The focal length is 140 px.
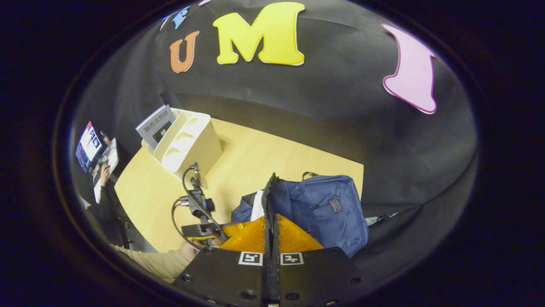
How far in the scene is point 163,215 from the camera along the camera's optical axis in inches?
16.38

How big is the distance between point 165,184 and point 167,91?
80.6cm

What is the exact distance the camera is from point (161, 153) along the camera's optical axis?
44.4 cm

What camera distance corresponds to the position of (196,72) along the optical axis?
1.446ft

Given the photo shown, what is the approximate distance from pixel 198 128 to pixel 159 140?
9.18 inches

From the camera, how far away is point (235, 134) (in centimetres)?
62.4

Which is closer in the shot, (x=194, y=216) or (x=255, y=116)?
(x=194, y=216)

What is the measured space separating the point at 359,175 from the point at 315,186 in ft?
0.764

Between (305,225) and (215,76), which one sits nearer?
(305,225)

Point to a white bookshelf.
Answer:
[187, 143]

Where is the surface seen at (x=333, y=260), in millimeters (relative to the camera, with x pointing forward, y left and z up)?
(57, -37, -62)

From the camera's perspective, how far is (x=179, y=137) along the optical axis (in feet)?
1.353

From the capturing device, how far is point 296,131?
1.667ft

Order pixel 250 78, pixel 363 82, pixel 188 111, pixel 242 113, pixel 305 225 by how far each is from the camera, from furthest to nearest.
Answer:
pixel 242 113
pixel 188 111
pixel 250 78
pixel 305 225
pixel 363 82

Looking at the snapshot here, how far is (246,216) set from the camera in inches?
15.28

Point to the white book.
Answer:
(257, 204)

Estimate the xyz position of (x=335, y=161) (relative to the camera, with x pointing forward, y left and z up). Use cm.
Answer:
(50.4, -25.8, 2.4)

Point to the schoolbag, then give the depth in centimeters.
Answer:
(323, 209), 35.7 centimeters

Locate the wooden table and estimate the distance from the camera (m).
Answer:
(272, 157), 0.533 m

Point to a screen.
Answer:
(89, 147)

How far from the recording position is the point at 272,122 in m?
0.528

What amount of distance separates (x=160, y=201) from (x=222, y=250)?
1.963ft
